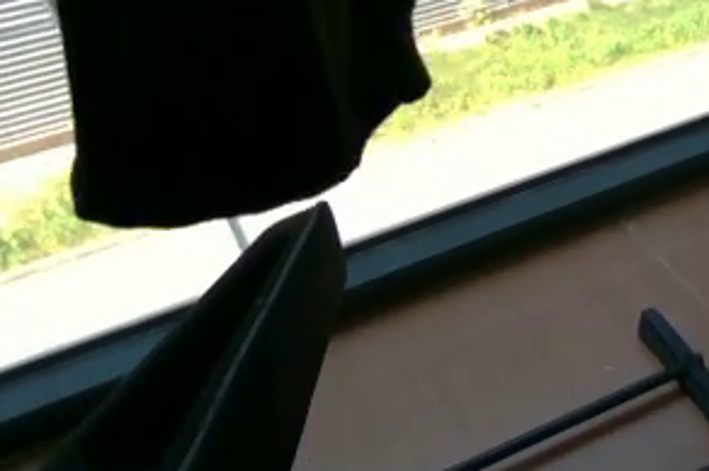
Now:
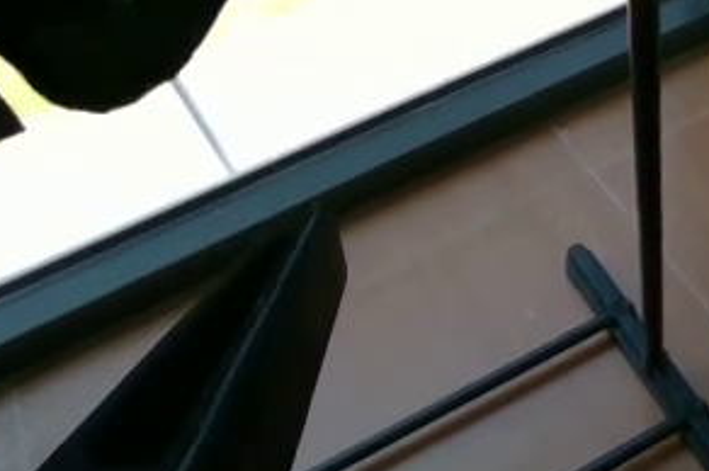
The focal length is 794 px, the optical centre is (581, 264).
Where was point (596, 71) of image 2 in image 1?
[659, 175]
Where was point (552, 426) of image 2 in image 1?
[631, 459]
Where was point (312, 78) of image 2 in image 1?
[419, 166]
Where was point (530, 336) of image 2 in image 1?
[607, 385]
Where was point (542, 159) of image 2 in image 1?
[612, 244]
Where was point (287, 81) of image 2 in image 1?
[399, 167]
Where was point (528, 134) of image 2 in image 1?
[599, 225]
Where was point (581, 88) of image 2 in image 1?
[646, 189]
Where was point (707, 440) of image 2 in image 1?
out of view
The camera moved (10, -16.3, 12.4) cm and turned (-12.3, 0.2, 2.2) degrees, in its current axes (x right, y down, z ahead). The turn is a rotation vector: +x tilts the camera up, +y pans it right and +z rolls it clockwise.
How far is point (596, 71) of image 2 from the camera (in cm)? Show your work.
In image 1: (659, 175)
Lens distortion: small
Without the rotation = (659, 175) rotated by (12.3, -0.2, -2.2) degrees = (653, -8)
Disparity in y = -8 - 71 = -79 px
Pixels from centre = -8 - 264 = -272 px
Depth = (focal length · move down - pixels from centre · move ahead) / disparity = (794 · (-16.3) - (-272) · 12.4) / (-79) = (-12942.2 - (-3372.8)) / (-79) = -9569.4 / (-79) = 121.1 cm
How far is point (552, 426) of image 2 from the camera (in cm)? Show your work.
In image 1: (631, 459)
Lens distortion: small
Without the rotation = (631, 459) rotated by (12.3, -0.2, -2.2) degrees = (631, 283)
Disparity in y = 283 - 426 = -143 px
Pixels from centre = 283 - 264 = 19 px
Depth = (focal length · move down - pixels from centre · move ahead) / disparity = (794 · (-16.3) - 19 · 12.4) / (-143) = (-12942.2 - 235.6) / (-143) = -13177.8 / (-143) = 92.2 cm
